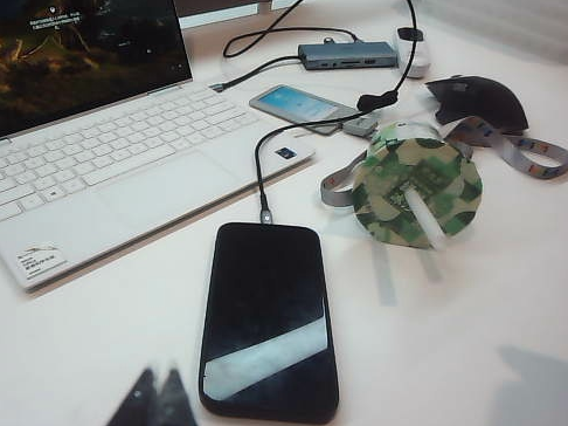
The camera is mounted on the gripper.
Judging by the image, how wide do you think the black phone is? A rough figure will do.
=> 80mm
checking depth order, the black phone or the charger plug nearer the camera?
=> the black phone
Range to the open white laptop? A rough figure will do.
=> 534mm
